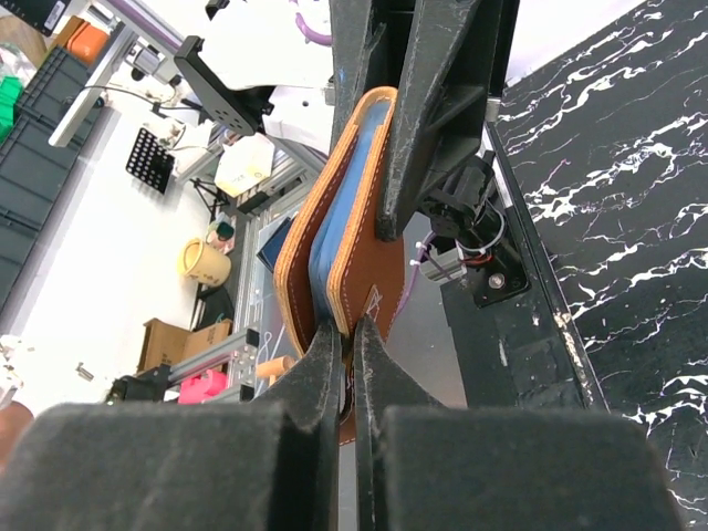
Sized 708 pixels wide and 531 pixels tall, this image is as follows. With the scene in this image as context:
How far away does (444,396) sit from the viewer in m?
0.514

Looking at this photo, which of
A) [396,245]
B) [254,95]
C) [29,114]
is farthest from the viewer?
[29,114]

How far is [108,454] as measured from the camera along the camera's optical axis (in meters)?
0.031

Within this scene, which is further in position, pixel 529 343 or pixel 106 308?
pixel 106 308

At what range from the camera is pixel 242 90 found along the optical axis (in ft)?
1.420

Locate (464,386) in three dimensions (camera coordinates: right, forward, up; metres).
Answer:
(0.127, 0.503, -0.135)

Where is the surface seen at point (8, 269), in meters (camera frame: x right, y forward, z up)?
(-1.501, 1.858, 0.003)

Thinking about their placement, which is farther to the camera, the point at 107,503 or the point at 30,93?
the point at 30,93

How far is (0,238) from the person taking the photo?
1.877m

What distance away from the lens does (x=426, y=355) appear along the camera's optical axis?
21.86 inches

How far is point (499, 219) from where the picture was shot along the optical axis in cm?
53.3

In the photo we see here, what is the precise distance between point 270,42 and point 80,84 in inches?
109.77

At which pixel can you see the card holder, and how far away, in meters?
[360,237], 0.113 meters

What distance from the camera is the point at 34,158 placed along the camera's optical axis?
2135 mm

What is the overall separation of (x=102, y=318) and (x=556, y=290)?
2255mm

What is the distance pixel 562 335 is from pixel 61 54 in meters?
3.059

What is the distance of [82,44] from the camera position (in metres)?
2.592

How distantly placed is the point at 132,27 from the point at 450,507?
2.416 feet
